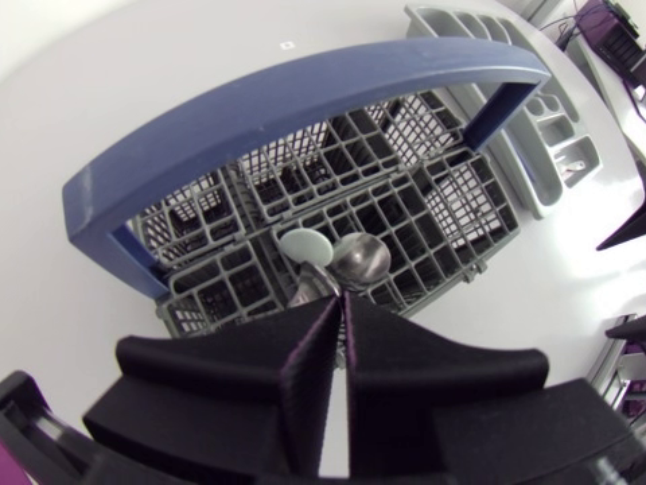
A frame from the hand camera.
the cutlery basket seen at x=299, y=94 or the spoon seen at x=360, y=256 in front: The cutlery basket
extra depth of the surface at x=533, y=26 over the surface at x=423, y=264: 39.2 cm
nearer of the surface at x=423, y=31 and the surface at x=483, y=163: The surface at x=483, y=163
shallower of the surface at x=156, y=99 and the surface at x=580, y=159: The surface at x=156, y=99
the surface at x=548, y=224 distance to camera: 33.7 cm
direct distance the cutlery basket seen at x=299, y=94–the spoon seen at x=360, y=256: 8.7 cm
